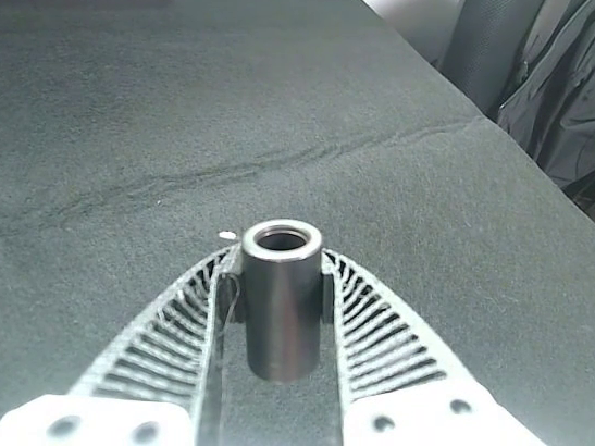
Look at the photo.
Input: The upright sleeve — depth? A rough figure will do. Reply in plain English.
Output: Looks like 12 cm.
Input: Find the true width of the upright sleeve. A rough figure will do. Reply in plain English.
Output: About 2 cm across.
Input: Along its longest axis, how long is the upright sleeve? A rough figure will do. Reply in plain English.
Output: I'd put the upright sleeve at 4 cm.
